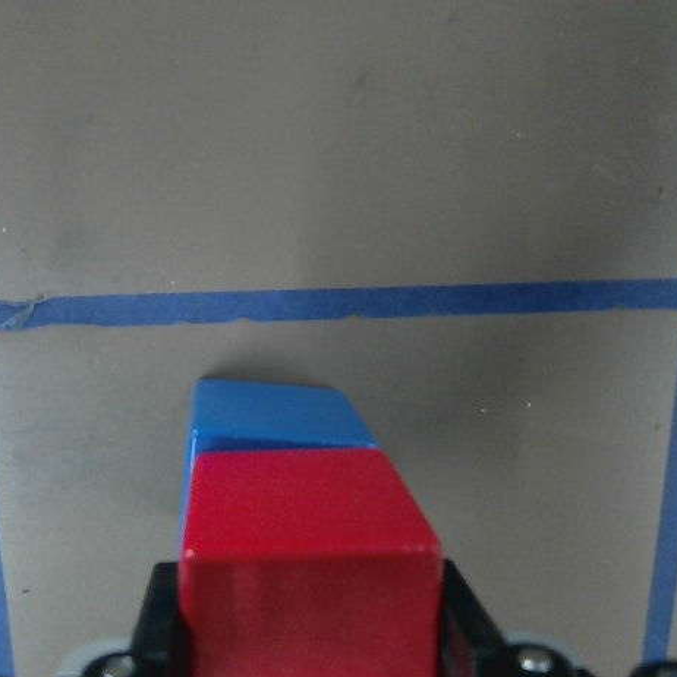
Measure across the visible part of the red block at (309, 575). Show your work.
Real span ≈ 4.9 cm
Edge pixels: (179, 575), (440, 575)
Span in pixels = 440 − 179 = 261 px
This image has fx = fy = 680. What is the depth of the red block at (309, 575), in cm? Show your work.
Depth = focal length × real span ÷ span in pixels = 680 × 4.9 ÷ 261 = 12.8 cm
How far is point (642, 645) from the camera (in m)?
0.250
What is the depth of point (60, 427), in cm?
21.7
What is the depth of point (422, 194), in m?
0.208
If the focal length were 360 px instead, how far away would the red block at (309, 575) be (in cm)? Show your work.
Depth = focal length × real span ÷ span in pixels = 360 × 4.9 ÷ 261 = 6.8 cm
